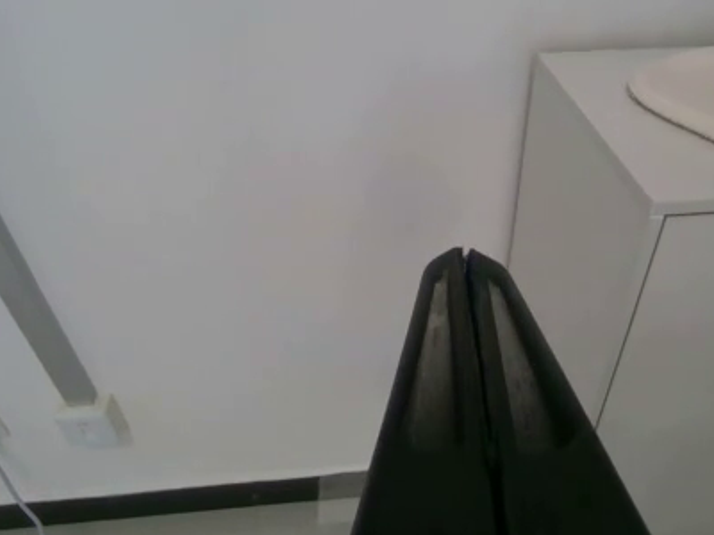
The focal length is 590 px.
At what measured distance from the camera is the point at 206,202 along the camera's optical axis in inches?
26.07

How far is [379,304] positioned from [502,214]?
198 millimetres

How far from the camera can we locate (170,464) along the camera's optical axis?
969 millimetres

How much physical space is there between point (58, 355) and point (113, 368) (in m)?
0.07

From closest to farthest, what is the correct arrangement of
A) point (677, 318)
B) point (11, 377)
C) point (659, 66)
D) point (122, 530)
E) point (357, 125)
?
point (677, 318) < point (659, 66) < point (357, 125) < point (11, 377) < point (122, 530)

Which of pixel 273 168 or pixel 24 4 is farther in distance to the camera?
pixel 273 168

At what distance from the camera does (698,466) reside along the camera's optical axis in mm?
521

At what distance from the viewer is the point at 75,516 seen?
40.96 inches

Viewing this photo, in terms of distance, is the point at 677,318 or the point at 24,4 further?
the point at 24,4

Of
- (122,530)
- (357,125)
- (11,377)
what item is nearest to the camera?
(357,125)

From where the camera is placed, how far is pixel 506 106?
1.965ft

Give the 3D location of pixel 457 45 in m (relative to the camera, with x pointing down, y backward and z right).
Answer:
(-0.213, -0.563, 0.098)

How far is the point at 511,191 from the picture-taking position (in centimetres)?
66.1

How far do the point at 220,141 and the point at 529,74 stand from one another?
32.0 cm

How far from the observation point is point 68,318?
76.2cm

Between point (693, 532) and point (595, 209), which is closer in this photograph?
point (595, 209)

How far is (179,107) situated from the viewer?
23.47 inches

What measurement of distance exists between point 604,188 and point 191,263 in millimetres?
483

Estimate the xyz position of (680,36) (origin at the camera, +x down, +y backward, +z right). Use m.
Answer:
(-0.230, -0.556, 0.321)

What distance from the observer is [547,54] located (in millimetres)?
556

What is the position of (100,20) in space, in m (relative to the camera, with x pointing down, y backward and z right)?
(-0.217, -0.547, -0.223)

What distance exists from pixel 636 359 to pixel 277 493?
77.4cm

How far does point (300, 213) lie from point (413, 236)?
0.440 feet
